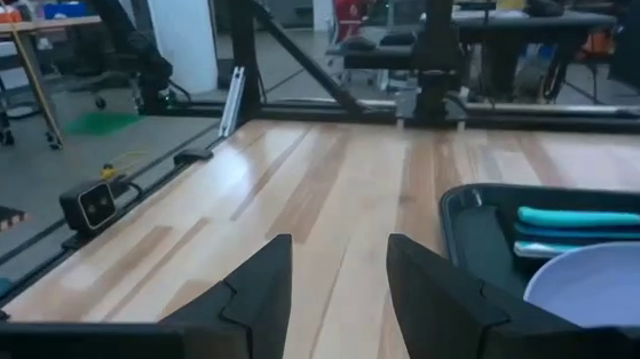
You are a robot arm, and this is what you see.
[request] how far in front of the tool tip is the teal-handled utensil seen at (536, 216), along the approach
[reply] About 9.8 in
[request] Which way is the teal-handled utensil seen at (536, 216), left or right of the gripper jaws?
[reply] Right
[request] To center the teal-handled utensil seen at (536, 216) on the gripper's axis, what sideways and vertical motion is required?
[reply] 9.0 in to the right, 4.2 in down
